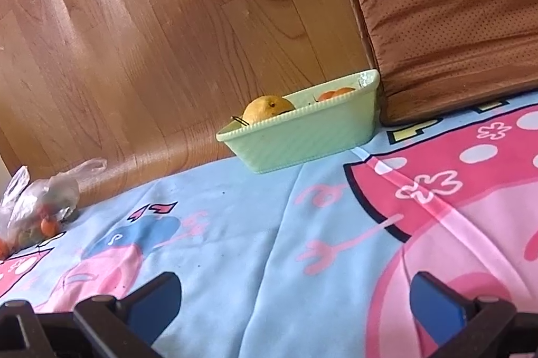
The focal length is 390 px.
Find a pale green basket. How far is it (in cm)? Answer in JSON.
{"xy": [303, 136], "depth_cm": 36.9}
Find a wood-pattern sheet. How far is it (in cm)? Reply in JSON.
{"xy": [134, 3], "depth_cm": 48.3}
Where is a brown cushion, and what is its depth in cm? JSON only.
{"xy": [487, 3], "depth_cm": 41.5}
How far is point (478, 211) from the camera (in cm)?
19.6
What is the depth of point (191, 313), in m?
0.217
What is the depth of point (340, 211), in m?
0.260
